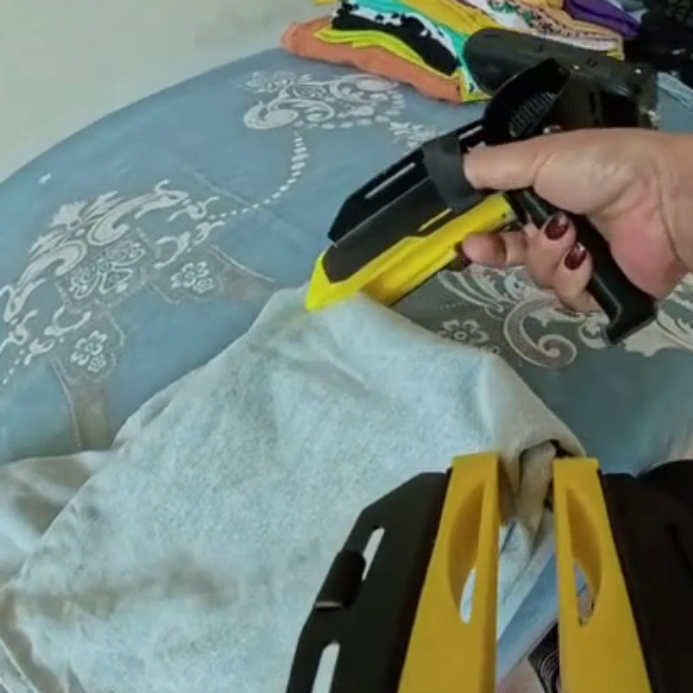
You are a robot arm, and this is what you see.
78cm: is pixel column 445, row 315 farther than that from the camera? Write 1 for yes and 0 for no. 0
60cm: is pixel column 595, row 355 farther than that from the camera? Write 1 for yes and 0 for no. 0
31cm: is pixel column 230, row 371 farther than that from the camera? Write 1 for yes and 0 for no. 1
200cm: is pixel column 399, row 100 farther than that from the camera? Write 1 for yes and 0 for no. 0
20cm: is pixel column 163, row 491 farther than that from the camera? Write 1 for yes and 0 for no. 1
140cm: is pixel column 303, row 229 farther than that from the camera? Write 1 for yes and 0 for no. 0
